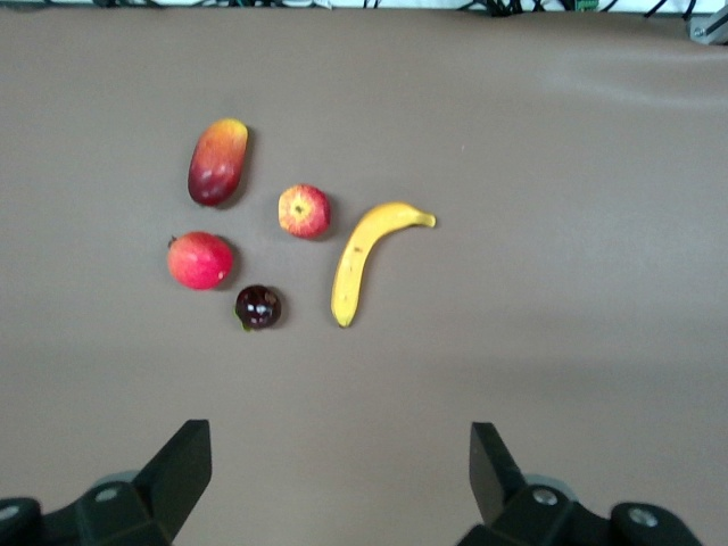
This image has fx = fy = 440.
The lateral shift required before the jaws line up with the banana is 3 centimetres right.
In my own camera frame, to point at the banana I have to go up.
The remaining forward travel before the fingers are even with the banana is 42 centimetres.
